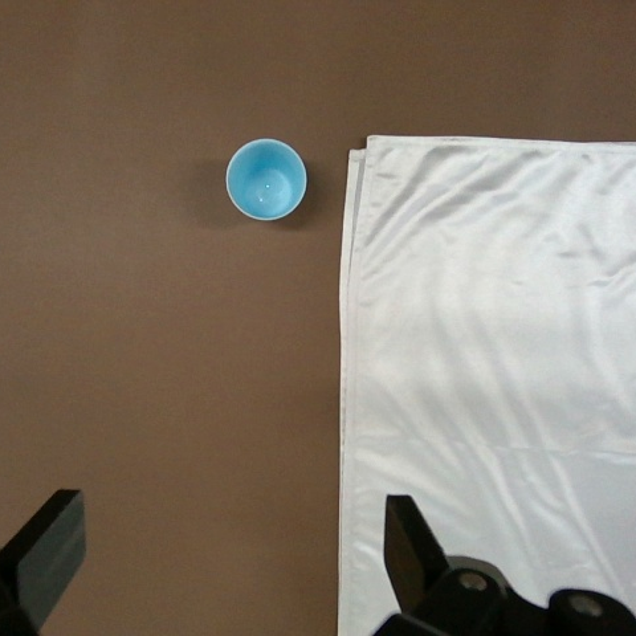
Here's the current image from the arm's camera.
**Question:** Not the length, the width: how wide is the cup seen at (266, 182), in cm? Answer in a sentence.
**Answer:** The span of the cup seen at (266, 182) from edge to edge is 8.4 cm.

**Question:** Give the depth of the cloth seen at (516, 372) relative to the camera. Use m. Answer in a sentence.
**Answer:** The range from the camera to the cloth seen at (516, 372) is 0.583 m.

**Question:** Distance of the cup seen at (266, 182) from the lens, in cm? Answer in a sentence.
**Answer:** The cup seen at (266, 182) appears at a camera distance of 56.5 cm.

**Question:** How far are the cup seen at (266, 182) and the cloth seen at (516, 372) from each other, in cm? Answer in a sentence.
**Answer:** The distance from the cup seen at (266, 182) to the cloth seen at (516, 372) is 35.5 cm.

